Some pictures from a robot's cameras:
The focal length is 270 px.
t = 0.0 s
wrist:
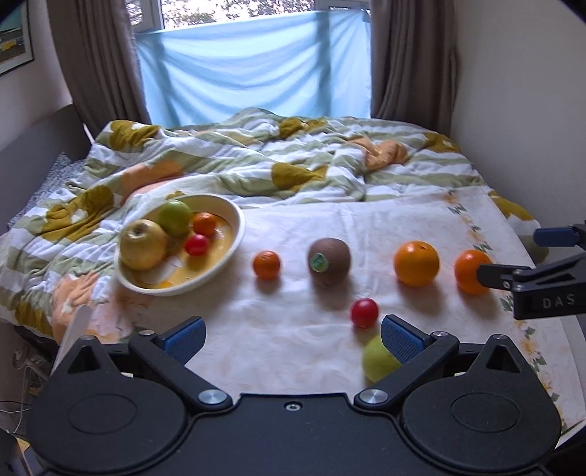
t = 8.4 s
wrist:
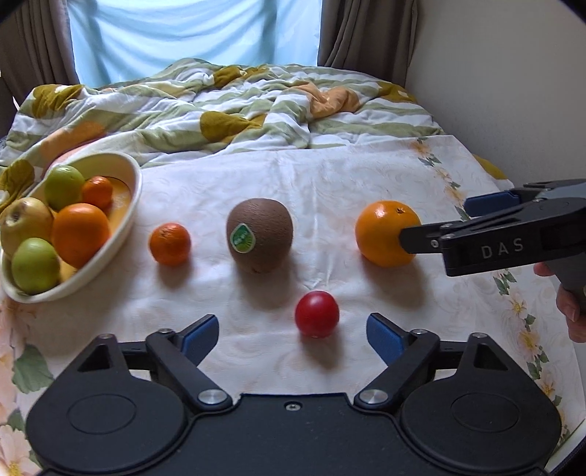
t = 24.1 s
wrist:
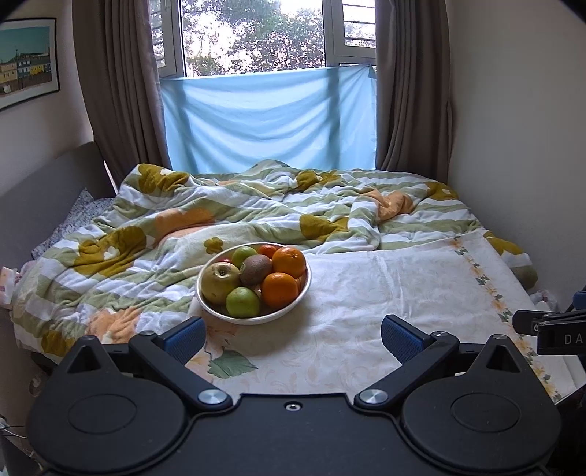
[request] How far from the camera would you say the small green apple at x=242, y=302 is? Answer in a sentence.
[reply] The depth of the small green apple at x=242, y=302 is 384 millimetres.
